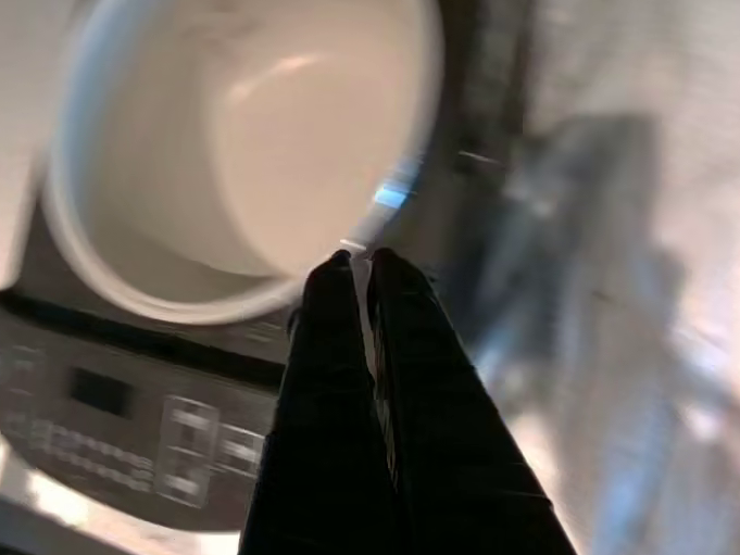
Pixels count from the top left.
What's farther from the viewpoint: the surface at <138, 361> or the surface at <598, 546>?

The surface at <598, 546>.

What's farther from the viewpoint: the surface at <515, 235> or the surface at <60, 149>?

The surface at <515, 235>.

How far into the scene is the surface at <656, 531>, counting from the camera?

37.6 cm.

